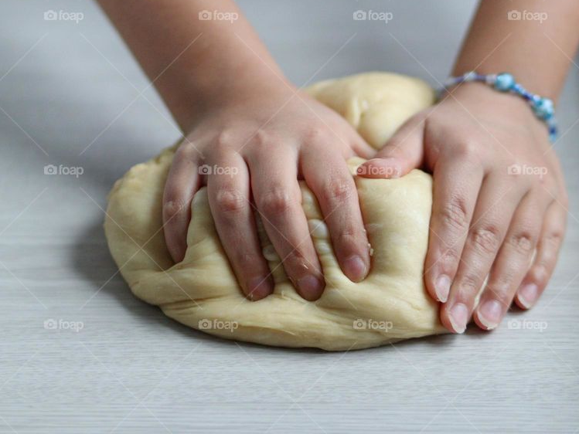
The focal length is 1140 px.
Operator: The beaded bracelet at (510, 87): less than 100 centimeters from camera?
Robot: yes
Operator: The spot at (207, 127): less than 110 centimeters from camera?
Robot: yes
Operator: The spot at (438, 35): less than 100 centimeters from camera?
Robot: yes
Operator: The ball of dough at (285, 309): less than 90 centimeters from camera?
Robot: yes
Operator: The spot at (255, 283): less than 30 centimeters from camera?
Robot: no
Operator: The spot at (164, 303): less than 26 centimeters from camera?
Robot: no
